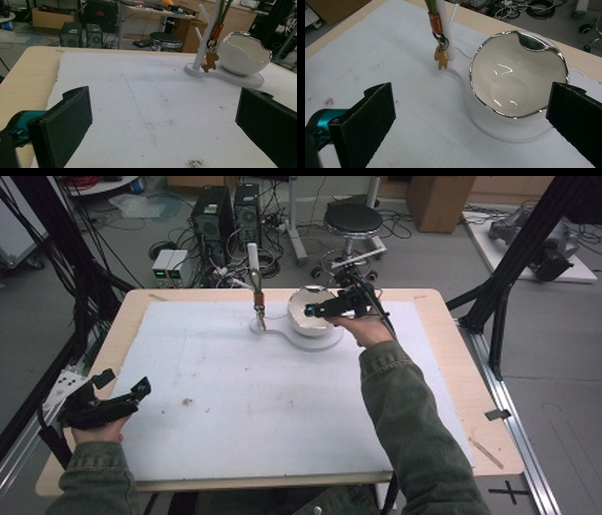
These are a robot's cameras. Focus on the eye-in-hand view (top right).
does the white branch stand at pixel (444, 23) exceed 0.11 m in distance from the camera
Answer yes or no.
Yes.
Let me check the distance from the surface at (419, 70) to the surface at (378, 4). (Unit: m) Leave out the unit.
0.360
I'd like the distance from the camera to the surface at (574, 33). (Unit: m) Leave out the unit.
1.166
